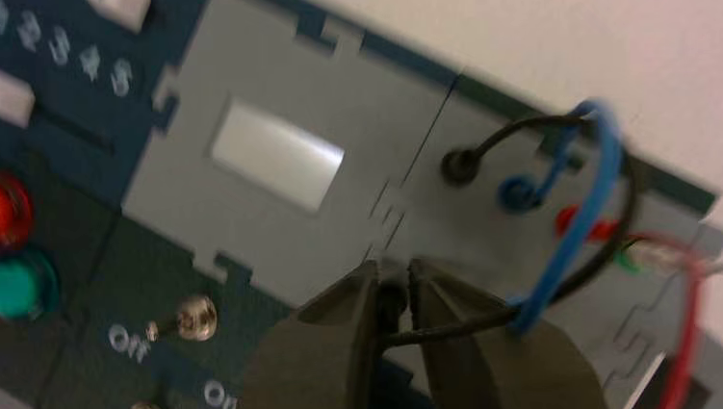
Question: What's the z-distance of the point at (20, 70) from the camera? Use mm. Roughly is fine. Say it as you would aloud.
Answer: one hundred sixty-nine millimetres

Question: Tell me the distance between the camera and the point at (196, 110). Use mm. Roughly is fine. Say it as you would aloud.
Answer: one hundred sixty-one millimetres

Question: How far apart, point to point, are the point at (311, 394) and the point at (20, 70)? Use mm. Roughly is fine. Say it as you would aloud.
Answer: one hundred eighty-seven millimetres

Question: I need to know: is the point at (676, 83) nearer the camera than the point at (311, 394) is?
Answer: no

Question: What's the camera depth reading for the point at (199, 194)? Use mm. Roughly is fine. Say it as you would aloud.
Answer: one hundred sixty-three millimetres

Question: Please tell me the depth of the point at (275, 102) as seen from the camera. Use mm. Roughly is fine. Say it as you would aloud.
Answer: one hundred fifty-six millimetres

